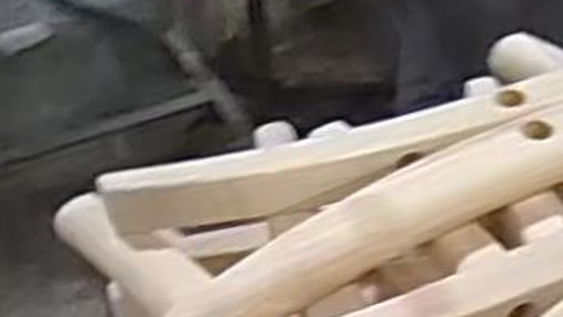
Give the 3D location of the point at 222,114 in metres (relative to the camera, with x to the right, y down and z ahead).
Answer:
(-0.127, -0.096, 2.354)

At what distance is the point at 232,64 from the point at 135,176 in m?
1.768

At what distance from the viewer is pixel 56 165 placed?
227.8 cm

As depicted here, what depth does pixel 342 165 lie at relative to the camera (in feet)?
1.933

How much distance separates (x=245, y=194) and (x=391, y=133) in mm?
90

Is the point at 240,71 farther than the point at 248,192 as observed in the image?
Yes

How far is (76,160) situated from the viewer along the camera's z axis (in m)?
2.306

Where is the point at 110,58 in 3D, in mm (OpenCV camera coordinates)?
(-418, -247, 2688)

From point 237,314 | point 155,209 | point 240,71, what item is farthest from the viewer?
point 240,71

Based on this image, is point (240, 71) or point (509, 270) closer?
point (509, 270)

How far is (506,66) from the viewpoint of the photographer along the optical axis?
725 mm

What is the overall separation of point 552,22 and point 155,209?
83.7cm

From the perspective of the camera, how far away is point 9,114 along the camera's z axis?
8.342 ft

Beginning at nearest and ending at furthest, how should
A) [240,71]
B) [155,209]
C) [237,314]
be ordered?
[237,314] < [155,209] < [240,71]

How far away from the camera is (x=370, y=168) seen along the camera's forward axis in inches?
23.46

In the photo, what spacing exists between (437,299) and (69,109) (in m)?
2.137

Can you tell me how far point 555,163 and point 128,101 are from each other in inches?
81.20

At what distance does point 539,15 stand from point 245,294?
35.04 inches

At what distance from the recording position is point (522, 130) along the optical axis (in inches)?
23.05

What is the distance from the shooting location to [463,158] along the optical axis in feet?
1.859

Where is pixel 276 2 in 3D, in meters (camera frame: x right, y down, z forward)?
(-0.010, -0.356, 2.461)

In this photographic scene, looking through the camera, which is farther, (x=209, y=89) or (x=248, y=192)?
(x=209, y=89)

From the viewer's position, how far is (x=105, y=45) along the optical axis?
2.737 meters
